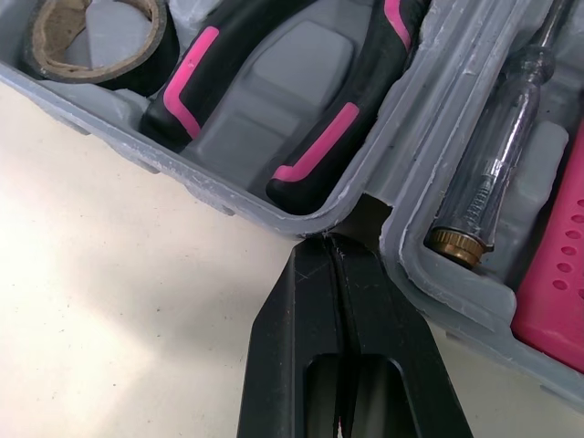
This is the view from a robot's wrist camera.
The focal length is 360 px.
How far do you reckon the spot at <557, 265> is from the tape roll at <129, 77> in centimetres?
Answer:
about 12.1 cm
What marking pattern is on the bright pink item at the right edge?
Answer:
Rows of small dots
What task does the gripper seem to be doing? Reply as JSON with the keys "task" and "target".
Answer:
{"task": "handling or moving a tool case", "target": "grey plastic tool case"}
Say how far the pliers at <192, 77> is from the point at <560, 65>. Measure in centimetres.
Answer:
about 10.9 cm
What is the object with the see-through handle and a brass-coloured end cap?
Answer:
It looks like a screwdriver, possibly a voltage tester.
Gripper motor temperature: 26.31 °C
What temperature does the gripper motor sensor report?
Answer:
The gripper motor temperature is 26.31 °C.
